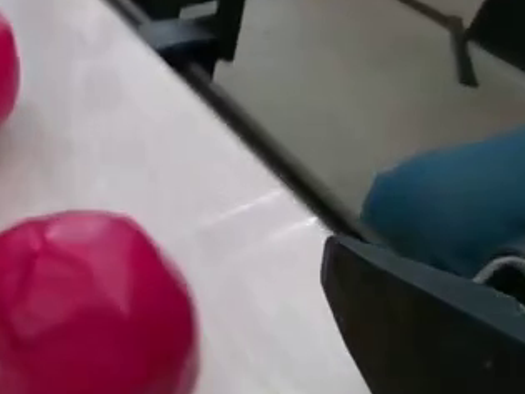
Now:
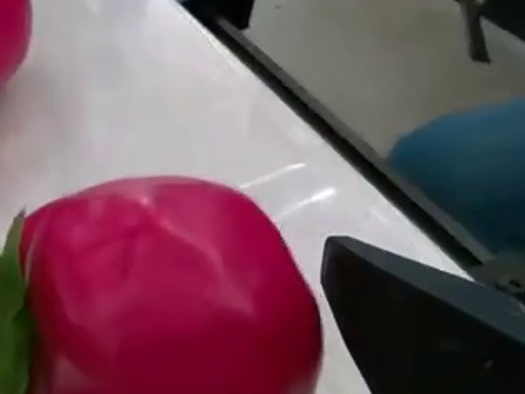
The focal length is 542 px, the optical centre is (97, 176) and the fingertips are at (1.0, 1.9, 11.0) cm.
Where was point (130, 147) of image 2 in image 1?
[108, 186]
